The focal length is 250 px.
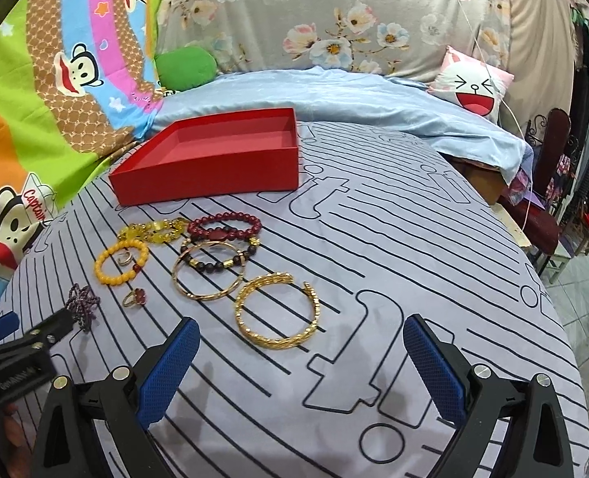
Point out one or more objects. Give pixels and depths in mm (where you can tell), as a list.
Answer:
- tiled floor (586, 269)
- red stone (134, 297): 164 mm
- gold cuff (278, 316): 164 mm
- thin gold bangle (209, 275)
- pink face cushion (472, 85): 768 mm
- empty red box (219, 159): 247 mm

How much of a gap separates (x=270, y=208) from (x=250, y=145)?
19.2cm

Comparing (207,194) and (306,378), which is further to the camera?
(207,194)

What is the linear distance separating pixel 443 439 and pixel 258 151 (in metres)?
0.282

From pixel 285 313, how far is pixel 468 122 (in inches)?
30.60

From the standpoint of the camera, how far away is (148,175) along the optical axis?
25.1 centimetres

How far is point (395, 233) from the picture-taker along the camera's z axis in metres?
0.222

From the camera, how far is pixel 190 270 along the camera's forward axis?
197 mm

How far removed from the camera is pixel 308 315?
0.537ft

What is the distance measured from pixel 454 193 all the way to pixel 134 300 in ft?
1.198

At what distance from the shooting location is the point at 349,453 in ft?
0.306

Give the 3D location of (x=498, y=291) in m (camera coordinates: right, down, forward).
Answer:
(0.176, 0.043, 0.163)

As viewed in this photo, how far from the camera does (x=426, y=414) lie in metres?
0.104

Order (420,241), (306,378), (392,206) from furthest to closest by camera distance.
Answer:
(392,206) → (420,241) → (306,378)

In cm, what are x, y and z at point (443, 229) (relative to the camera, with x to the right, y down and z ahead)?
(14.9, -1.1, 22.3)

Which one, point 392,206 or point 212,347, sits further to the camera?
point 392,206

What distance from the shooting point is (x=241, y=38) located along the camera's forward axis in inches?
38.57

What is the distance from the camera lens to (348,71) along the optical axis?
1121mm
